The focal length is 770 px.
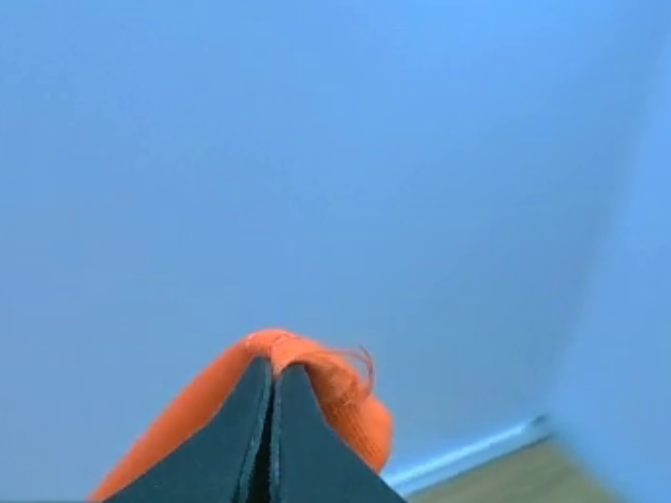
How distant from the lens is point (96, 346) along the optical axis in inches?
23.83

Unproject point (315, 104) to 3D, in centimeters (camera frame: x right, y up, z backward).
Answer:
(-1.7, 11.7, -61.7)

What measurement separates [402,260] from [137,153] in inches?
12.05

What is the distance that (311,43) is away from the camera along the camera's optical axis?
1.938 feet

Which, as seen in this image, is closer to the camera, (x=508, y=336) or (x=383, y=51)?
(x=383, y=51)

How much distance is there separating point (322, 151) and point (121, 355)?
0.238 metres

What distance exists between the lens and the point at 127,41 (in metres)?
0.510

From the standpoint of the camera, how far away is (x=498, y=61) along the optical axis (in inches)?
27.88

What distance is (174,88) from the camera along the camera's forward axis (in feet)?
1.786

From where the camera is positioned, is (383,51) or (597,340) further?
(597,340)

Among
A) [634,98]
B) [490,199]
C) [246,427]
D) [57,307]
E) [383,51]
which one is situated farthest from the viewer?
[634,98]

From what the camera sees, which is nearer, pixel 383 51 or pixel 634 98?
pixel 383 51

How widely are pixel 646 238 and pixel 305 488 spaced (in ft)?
3.010

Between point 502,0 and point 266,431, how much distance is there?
641 millimetres

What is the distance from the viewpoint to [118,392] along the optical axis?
639 mm

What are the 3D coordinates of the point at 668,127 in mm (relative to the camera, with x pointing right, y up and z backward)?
(374, 139, -876)

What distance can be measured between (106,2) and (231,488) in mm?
469

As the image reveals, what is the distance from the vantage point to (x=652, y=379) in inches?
36.94

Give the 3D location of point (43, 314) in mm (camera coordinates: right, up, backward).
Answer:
(-221, -48, -567)

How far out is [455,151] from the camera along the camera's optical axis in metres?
0.730

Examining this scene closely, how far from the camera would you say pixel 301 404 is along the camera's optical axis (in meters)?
0.116

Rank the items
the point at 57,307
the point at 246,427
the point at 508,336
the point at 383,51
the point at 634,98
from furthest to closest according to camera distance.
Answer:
1. the point at 508,336
2. the point at 634,98
3. the point at 383,51
4. the point at 57,307
5. the point at 246,427

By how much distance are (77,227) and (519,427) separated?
0.708m
